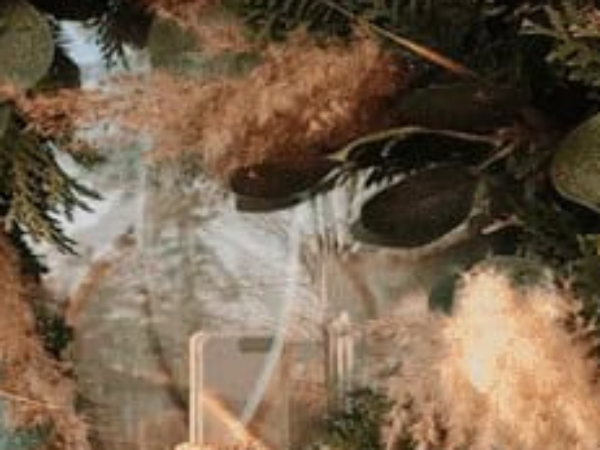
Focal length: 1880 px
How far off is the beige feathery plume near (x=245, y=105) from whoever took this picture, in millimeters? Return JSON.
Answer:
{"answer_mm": 816}
